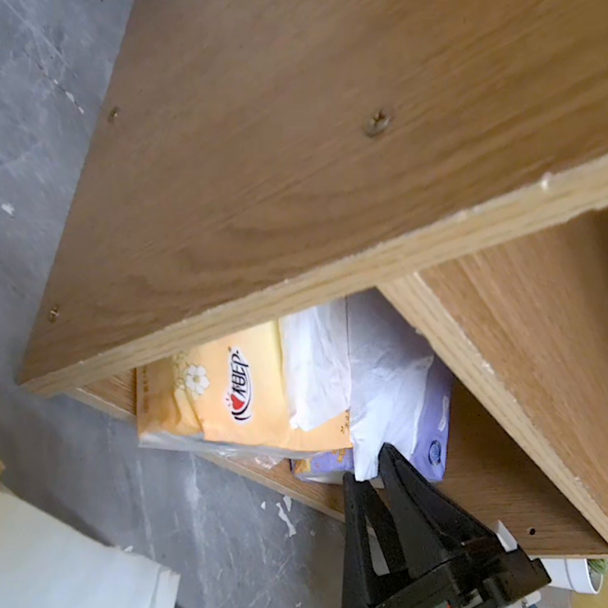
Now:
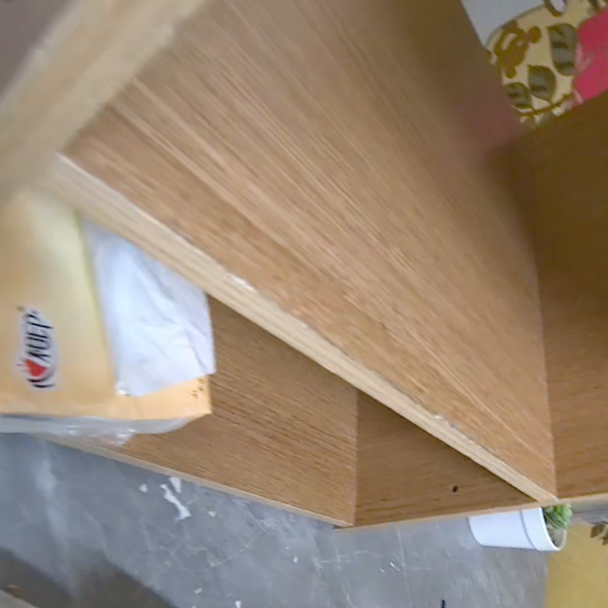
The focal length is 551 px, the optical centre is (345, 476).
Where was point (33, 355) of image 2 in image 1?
[235, 391]
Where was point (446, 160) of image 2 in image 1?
[580, 240]
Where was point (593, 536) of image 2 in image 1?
out of view
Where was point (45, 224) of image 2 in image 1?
hidden
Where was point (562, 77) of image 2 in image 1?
out of view
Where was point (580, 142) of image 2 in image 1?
out of view
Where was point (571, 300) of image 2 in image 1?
out of view
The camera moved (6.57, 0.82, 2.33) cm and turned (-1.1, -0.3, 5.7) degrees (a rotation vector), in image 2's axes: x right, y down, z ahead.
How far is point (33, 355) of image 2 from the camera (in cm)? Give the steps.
Same point in image 1: (235, 391)
Lens distortion: small, but non-square pixels can throw off triangulation
Estimated depth ≈ 19.9 cm
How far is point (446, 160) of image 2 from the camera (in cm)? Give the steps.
Same point in image 1: (580, 240)
Lens distortion: small, but non-square pixels can throw off triangulation
Estimated depth ≈ 26.9 cm
